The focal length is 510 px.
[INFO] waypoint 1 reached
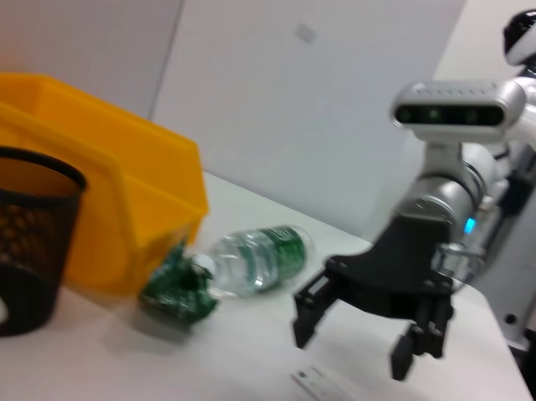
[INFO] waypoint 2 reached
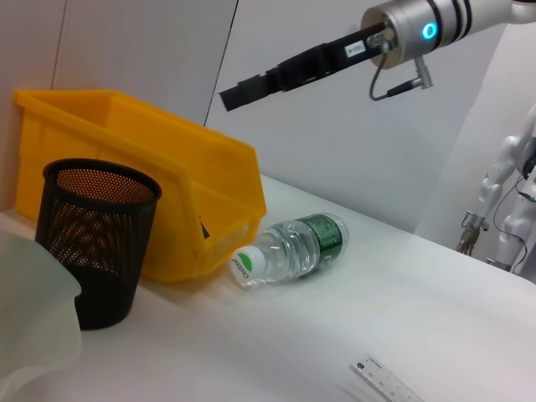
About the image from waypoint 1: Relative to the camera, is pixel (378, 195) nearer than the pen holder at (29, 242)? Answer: no
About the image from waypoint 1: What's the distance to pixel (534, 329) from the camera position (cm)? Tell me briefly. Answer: Along the camera's viewing axis, pixel (534, 329) is 197.5 cm out.
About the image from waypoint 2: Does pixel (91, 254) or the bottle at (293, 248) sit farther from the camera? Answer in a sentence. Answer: Between pixel (91, 254) and the bottle at (293, 248), the one lying at greater depth is the bottle at (293, 248).
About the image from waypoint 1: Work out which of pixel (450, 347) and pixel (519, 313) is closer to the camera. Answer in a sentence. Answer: Weighing pixel (450, 347) against pixel (519, 313) for camera distance, the nearer is pixel (450, 347).
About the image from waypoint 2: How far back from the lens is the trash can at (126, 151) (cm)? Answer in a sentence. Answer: Along the camera's viewing axis, the trash can at (126, 151) is 42.6 cm out.
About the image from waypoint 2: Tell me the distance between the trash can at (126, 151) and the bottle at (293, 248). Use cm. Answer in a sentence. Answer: The distance separating the trash can at (126, 151) and the bottle at (293, 248) is roughly 19.1 cm.
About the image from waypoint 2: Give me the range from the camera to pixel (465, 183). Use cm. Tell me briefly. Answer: Along the camera's viewing axis, pixel (465, 183) is 245.1 cm out.
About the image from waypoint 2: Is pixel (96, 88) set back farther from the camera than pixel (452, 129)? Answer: no
